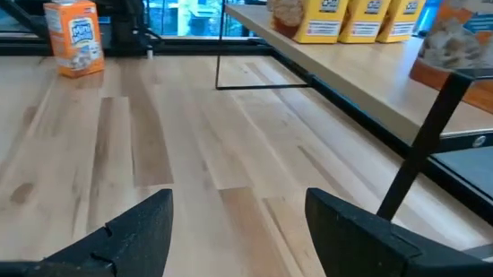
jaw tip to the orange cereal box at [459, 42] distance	19.5 cm
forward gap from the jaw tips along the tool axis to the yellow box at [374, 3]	22.3 cm
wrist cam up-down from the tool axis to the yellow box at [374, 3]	9.1 cm up
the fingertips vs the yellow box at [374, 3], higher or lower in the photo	lower
